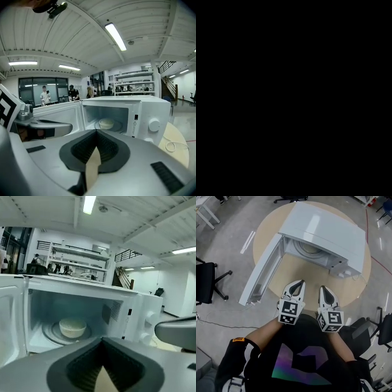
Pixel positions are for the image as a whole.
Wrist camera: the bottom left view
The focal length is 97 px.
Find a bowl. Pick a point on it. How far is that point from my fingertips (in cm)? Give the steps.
Where the fingertips would meet: at (107, 335), depth ≈ 11.0 cm
Bowl: at (73, 328), depth ≈ 31.8 cm
Ahead = object depth − fingertip depth = 31.8 − 11.0 = 20.8 cm
Right of the fingertips ≈ -10.4 cm
Down from the fingertips ≈ 7.8 cm
Total distance = √(ahead² + right² + down²) = √(20.8² + (-10.4)² + 7.8²) = 24.5 cm
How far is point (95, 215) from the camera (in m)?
2.441
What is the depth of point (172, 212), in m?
1.501
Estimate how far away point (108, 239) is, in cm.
353.0
